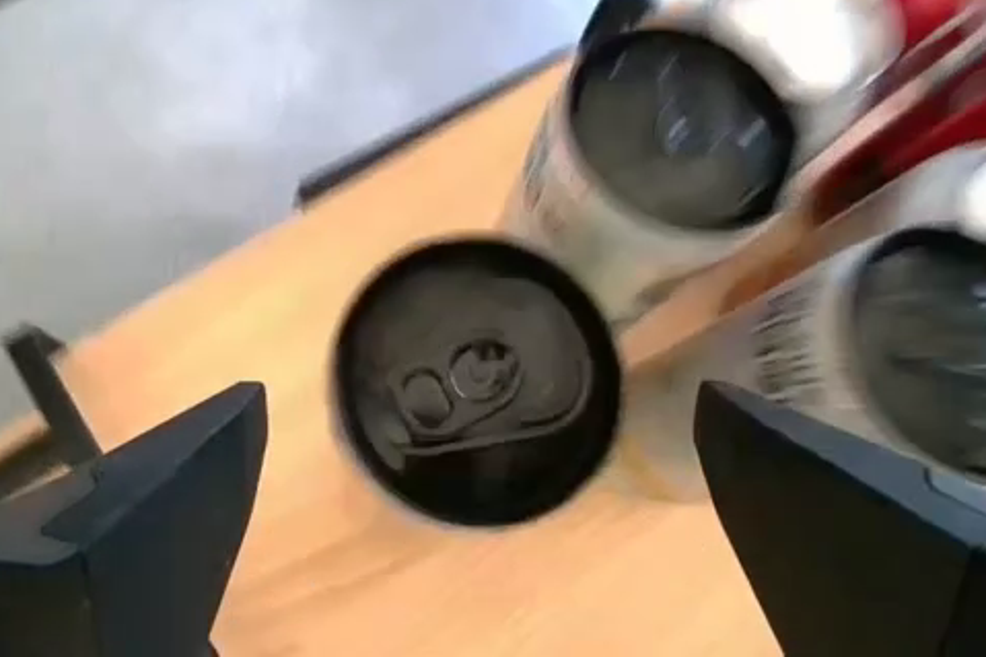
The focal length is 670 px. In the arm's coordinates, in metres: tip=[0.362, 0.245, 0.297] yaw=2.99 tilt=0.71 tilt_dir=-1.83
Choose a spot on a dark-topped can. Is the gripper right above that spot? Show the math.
Dark-topped can: at (472, 406)
Going straight down, the gripper lands at: (463, 419)
Offset right in the image ≈ 0.002 m
Offset up in the image ≈ 0.002 m
Image right, in the arm's axes = (cos(yaw), sin(yaw)) = (cos(2.99), sin(2.99)) = (-0.989, 0.151)
Image up, in the arm's axes = (-sin(yaw), cos(yaw)) = (-0.151, -0.989)
Move = offset right × image right + offset up × image up = 0.002 × (-0.989, 0.151) + 0.002 × (-0.151, -0.989) = (-0.002, -0.002) m
New position = tip + move = (0.362, 0.245) + (-0.002, -0.002) = (0.360, 0.243) m
Length of the move = √((-0.002)² + (-0.002)²) = 0.003 m
Lined up (within 0.02 m)? 0.003 < 0.02, so yes
